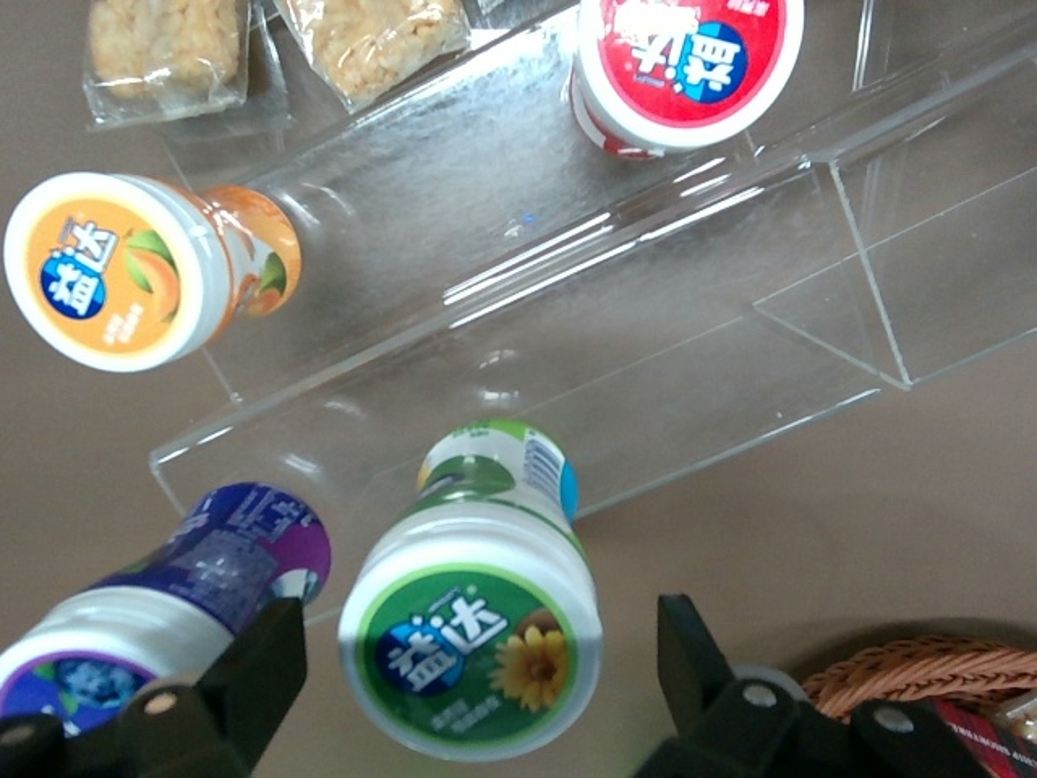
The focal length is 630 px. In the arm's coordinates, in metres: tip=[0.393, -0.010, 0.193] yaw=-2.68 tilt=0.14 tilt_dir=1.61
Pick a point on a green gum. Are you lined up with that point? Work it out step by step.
Green gum: pixel (472, 641)
Where the gripper would land: (486, 604)
Offset right in the picture ≈ 0.000 m
Offset up in the picture ≈ 0.010 m, ignoring height (the point only appears below the landing spot because of the viewpoint)
Picture right, in the arm's axes = (cos(yaw), sin(yaw)) = (cos(-2.68), sin(-2.68)) = (-0.895, -0.445)
Picture up, in the arm's axes = (-sin(yaw), cos(yaw)) = (0.445, -0.895)
Move = offset right × picture right + offset up × picture up = 0.000 × (-0.895, -0.445) + 0.010 × (0.445, -0.895) = (0.004, -0.009) m
Target = tip + move = (0.393, -0.010) + (0.004, -0.009) = (0.397, -0.019) m
Length of the move = √(0.004² + (-0.009)²) = 0.010 m
Lined up (within 0.02 m)? 0.010 < 0.02, so yes
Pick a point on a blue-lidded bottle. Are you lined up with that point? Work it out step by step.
Blue-lidded bottle: pixel (164, 624)
Where the gripper would land: (486, 604)
Offset right in the picture ≈ -0.069 m
Offset up in the picture ≈ 0.007 m, ignoring height (the point only appears below the landing spot because of the viewpoint)
Picture right, in the arm's axes = (cos(yaw), sin(yaw)) = (cos(-2.68), sin(-2.68)) = (-0.895, -0.445)
Picture up, in the arm's axes = (-sin(yaw), cos(yaw)) = (0.445, -0.895)
Move = offset right × picture right + offset up × picture up = -0.069 × (-0.895, -0.445) + 0.007 × (0.445, -0.895) = (0.065, 0.024) m
Target = tip + move = (0.393, -0.010) + (0.065, 0.024) = (0.458, 0.014) m
Length of the move = √(0.065² + 0.024²) = 0.069 m
Lined up (within 0.02 m)? 0.069 ≥ 0.02, so no
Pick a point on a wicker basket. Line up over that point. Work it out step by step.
Wicker basket: pixel (924, 689)
Where the gripper would land: (486, 604)
Offset right in the picture ≈ 0.206 m
Offset up in the picture ≈ -0.149 m
Picture right, in the arm's axes = (cos(yaw), sin(yaw)) = (cos(-2.68), sin(-2.68)) = (-0.895, -0.445)
Picture up, in the arm's axes = (-sin(yaw), cos(yaw)) = (0.445, -0.895)
Move = offset right × picture right + offset up × picture up = 0.206 × (-0.895, -0.445) + (-0.149) × (0.445, -0.895) = (-0.251, 0.042) m
Target = tip + move = (0.393, -0.010) + (-0.251, 0.042) = (0.142, 0.032) m
Length of the move = √((-0.251)² + 0.042²) = 0.254 m
Lined up already (within 0.02 m)? 0.254 ≥ 0.02, so no
